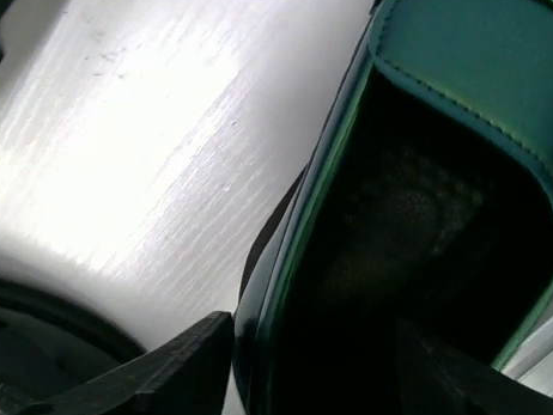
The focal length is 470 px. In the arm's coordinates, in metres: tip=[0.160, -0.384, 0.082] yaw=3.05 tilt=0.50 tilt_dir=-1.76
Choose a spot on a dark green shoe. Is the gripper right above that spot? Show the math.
Dark green shoe: at (492, 116)
Where the gripper would land: (309, 249)
Error right in the picture ≈ 0.038 m
Error up in the picture ≈ 0.065 m
Picture right, in the arm's axes = (cos(yaw), sin(yaw)) = (cos(3.05), sin(3.05)) = (-0.996, 0.091)
Picture up, in the arm's axes = (-sin(yaw), cos(yaw)) = (-0.091, -0.996)
Move = error right × picture right + error up × picture up = 0.038 × (-0.996, 0.091) + 0.065 × (-0.091, -0.996) = (-0.044, -0.061) m
Goal = tip + move = (0.160, -0.384) + (-0.044, -0.061) = (0.116, -0.445) m
Length of the move = √((-0.044)² + (-0.061)²) = 0.075 m
Lined up (within 0.02 m)? 0.075 ≥ 0.02, so no
